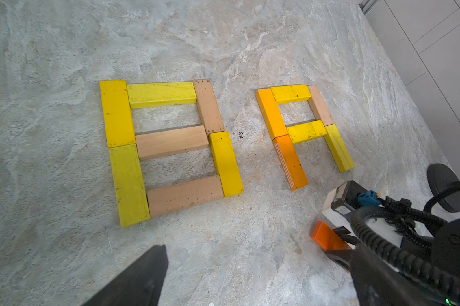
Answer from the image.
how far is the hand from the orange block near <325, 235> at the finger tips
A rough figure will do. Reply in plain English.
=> The orange block near <325, 235> sits 23 centimetres from the gripper's fingertips.
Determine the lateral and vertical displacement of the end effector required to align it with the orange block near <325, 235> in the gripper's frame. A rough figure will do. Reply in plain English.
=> The in-plane displacement from the gripper axis to the orange block near <325, 235> amounts to 10 centimetres to the right and 16 centimetres down.
